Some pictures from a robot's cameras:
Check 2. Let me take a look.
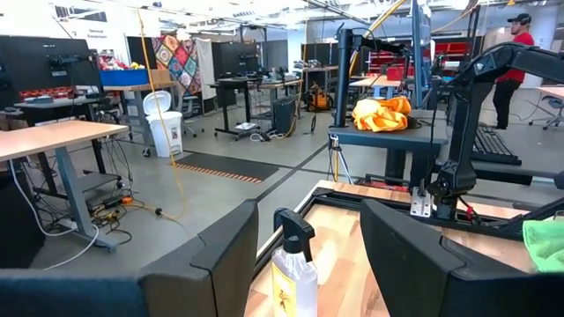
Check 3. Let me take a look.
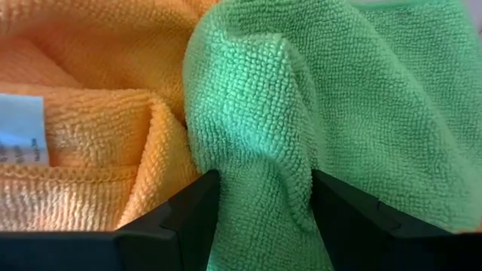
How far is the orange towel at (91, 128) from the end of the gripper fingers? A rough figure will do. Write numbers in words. seven centimetres
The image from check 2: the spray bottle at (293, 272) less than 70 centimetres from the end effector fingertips yes
